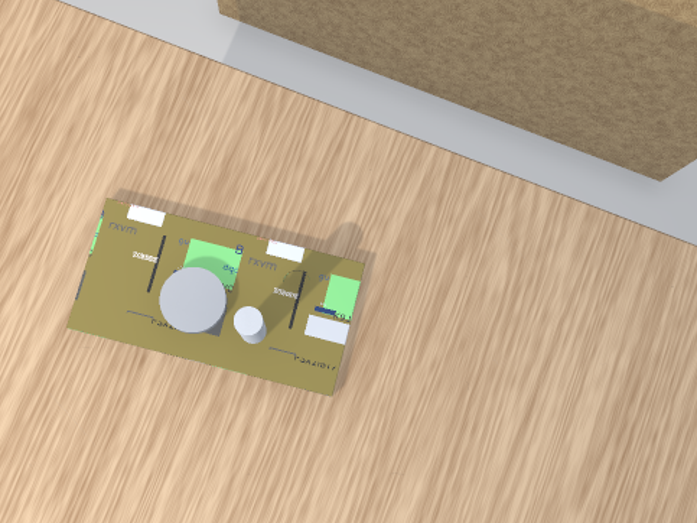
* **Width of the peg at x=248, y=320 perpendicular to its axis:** 1.9 cm
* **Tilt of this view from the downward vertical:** 12 degrees
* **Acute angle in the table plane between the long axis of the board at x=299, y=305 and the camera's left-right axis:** 14 degrees
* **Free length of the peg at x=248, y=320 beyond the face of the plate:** 6.3 cm
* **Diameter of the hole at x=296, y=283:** 2.1 cm
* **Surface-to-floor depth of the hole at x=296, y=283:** 0.4 cm
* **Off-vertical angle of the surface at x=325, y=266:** 90 degrees
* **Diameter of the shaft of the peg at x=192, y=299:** 4.8 cm
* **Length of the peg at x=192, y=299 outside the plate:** 1.0 cm
